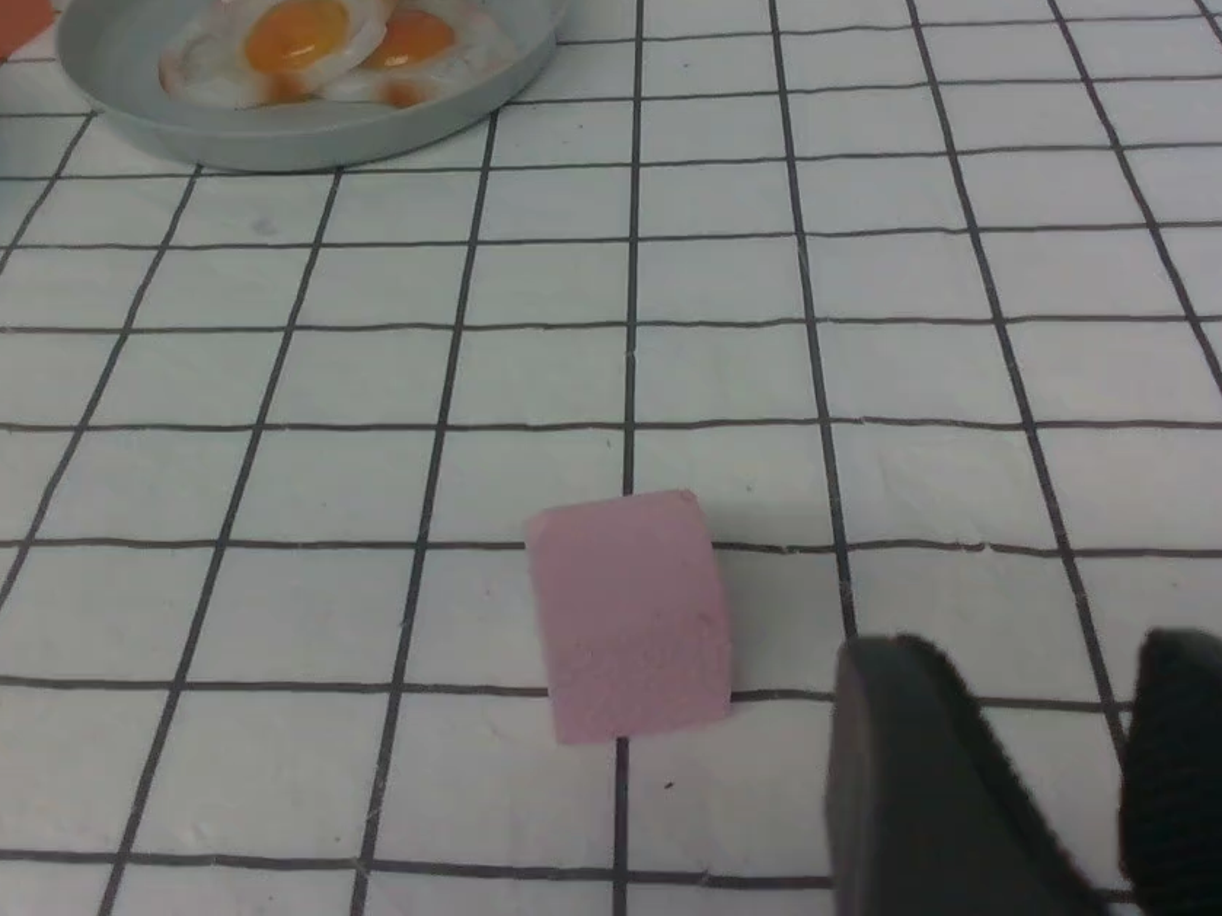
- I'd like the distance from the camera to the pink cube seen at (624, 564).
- 0.255 m
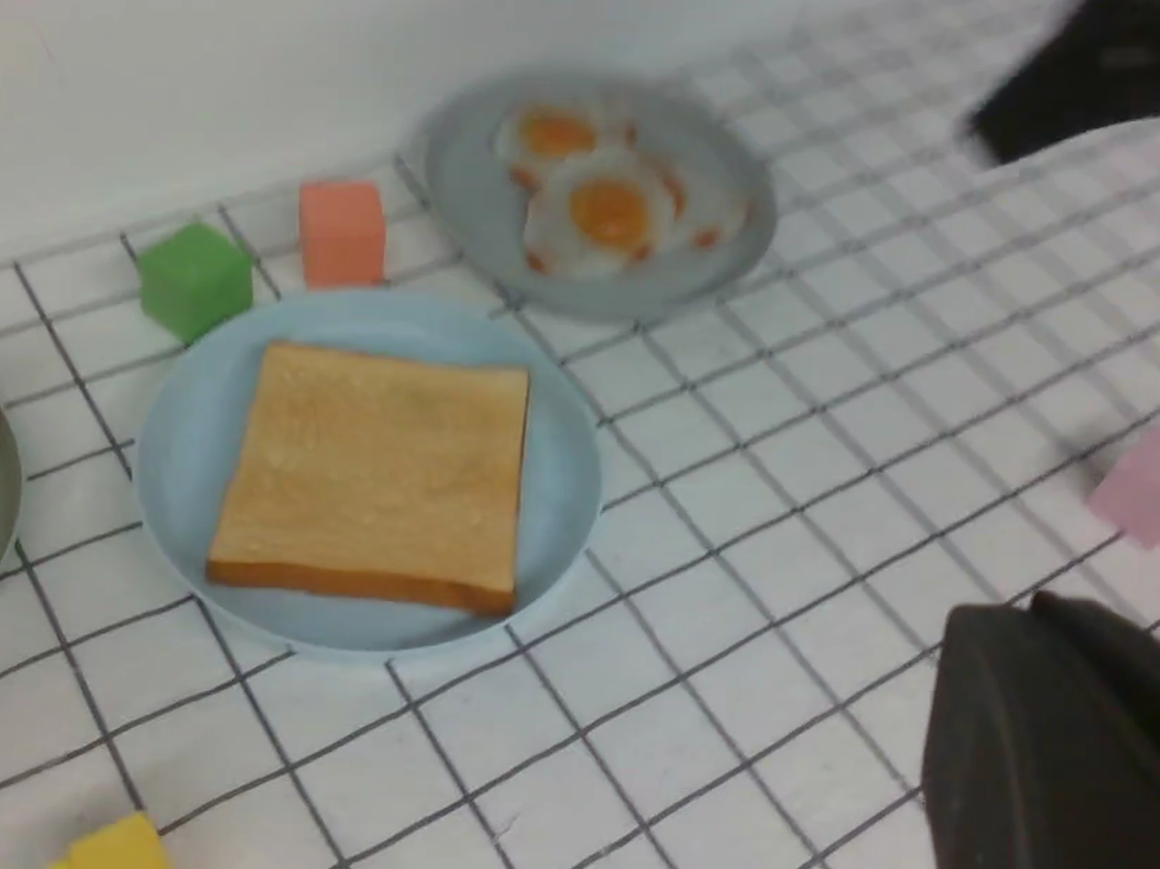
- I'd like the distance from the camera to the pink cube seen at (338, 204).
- 0.587 m
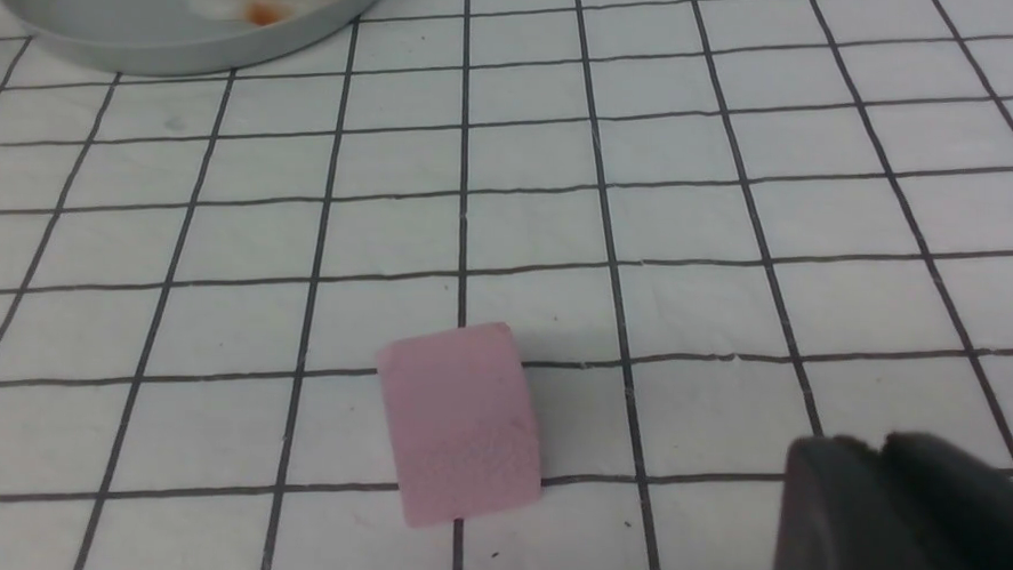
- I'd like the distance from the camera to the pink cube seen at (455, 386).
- 0.254 m
